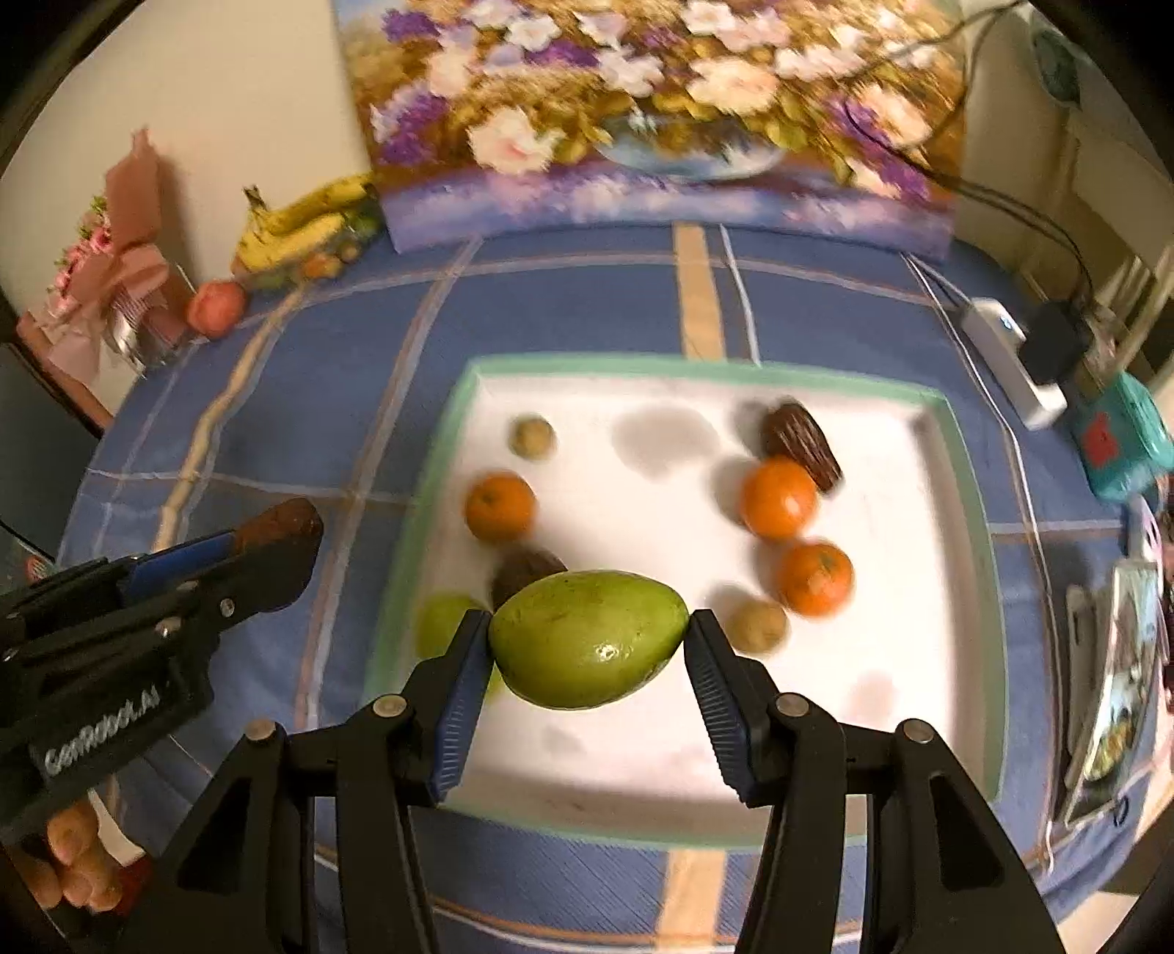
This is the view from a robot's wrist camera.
If you numbered the dark avocado at (798, 445) and the green avocado at (589, 637) from left to right, which would get number 1: the dark avocado at (798, 445) or the green avocado at (589, 637)?
The green avocado

Scanning upward from the bottom edge of the image, which of the dark avocado at (798, 445) or the green avocado at (589, 637) do you hit first?
The green avocado

If this photo were printed on thin paper and viewed from the printed side, on which side would the tray at (962, 470) be: left or right?
Right

If the dark avocado at (798, 445) were turned to face the green avocado at (589, 637), would it be facing to the left or right in the photo?
Left

If the photo is revealed on screen with a downward wipe, which of the green avocado at (589, 637) or the dark avocado at (798, 445) shows up first?
The dark avocado

